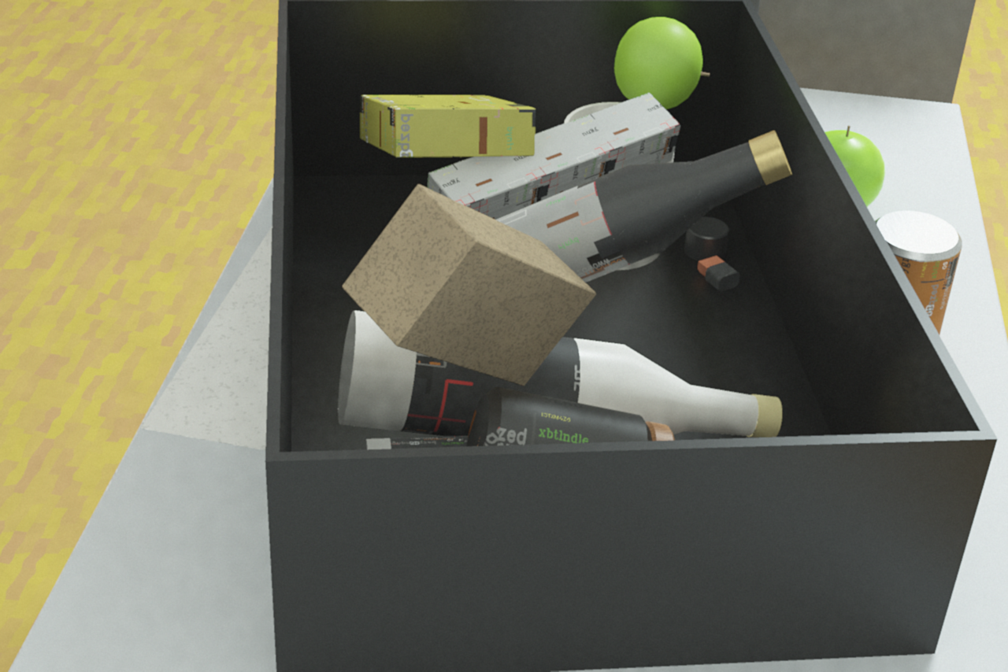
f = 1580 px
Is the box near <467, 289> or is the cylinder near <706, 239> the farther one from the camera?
The cylinder.
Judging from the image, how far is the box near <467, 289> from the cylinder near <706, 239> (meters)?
0.46m.
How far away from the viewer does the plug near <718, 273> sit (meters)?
1.28m.
